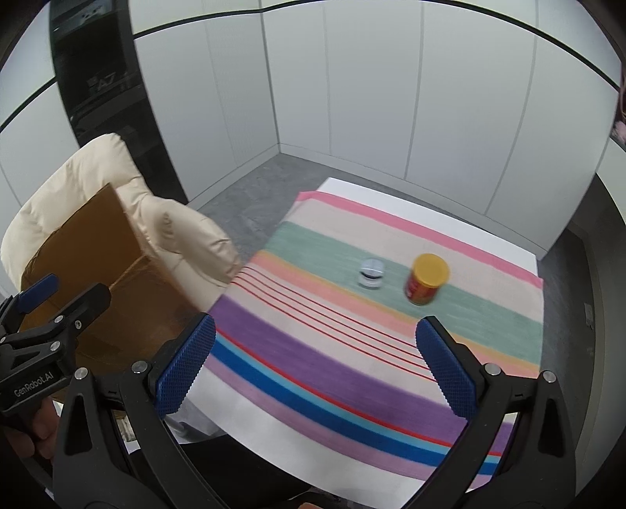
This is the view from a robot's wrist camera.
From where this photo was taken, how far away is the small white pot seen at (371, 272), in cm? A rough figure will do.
Roughly 37 cm.
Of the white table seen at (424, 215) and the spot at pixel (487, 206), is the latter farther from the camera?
Yes.
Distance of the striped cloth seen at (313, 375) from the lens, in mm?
Roughly 288 mm.
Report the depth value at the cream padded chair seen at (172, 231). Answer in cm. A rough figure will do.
Roughly 43 cm.
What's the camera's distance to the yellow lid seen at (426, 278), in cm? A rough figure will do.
Roughly 31 cm.
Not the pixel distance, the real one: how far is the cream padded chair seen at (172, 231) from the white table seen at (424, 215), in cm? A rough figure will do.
Roughly 53 cm.
